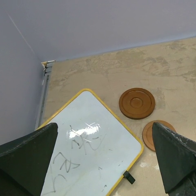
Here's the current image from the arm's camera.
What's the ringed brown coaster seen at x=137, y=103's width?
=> The real-world width of the ringed brown coaster seen at x=137, y=103 is close to 0.110m.
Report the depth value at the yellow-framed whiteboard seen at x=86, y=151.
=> Relative to the camera, the yellow-framed whiteboard seen at x=86, y=151 sits at a depth of 0.350m.
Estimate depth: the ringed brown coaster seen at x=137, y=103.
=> Seen from the camera, the ringed brown coaster seen at x=137, y=103 lies at a depth of 0.489m.
